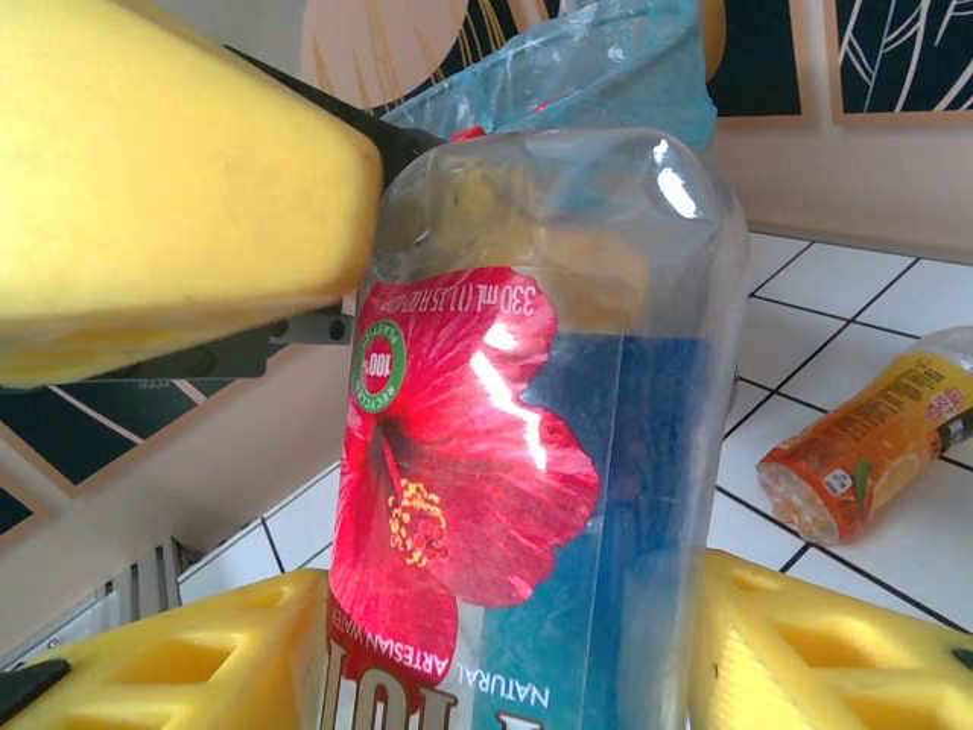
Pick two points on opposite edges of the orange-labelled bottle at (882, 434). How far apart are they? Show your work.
True size: about 5.5 cm
Edges: (855, 397), (914, 477)
Size in pixels = sqrt((914 - 855)^2 + (477 - 397)^2) = 99 px
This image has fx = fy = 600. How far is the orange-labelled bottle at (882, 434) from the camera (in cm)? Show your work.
Distance from the camera = focal length * true size / size in pixels = 600 * 5.5 / 99 = 33.3 cm
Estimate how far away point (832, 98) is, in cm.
54.8
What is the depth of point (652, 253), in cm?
7.2
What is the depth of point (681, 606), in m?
0.074
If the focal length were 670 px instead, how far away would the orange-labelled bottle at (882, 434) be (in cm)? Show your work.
Distance from the camera = focal length * true size / size in pixels = 670 * 5.5 / 99 = 37.2 cm
